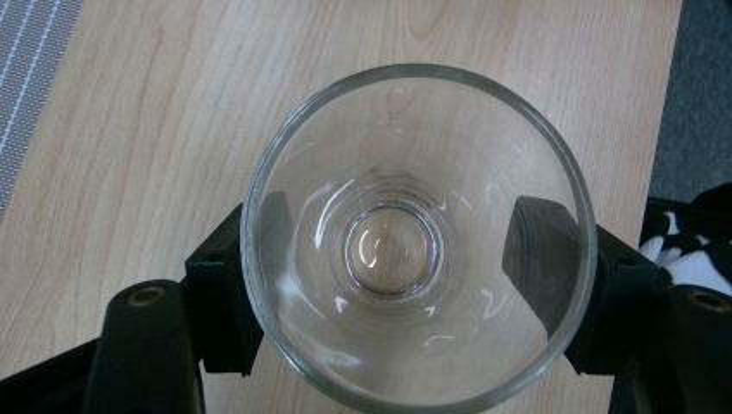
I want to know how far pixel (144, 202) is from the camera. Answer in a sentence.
It's roughly 7.2 inches from the lens.
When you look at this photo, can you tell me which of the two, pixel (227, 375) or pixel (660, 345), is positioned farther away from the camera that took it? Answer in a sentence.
Pixel (227, 375) is farther.
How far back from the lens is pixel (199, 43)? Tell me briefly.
Depth: 7.5 inches.
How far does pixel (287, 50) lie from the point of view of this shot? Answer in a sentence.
That's 7.5 inches.
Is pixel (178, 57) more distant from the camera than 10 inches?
nope
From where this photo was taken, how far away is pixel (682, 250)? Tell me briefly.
Roughly 9.1 inches from the viewpoint.
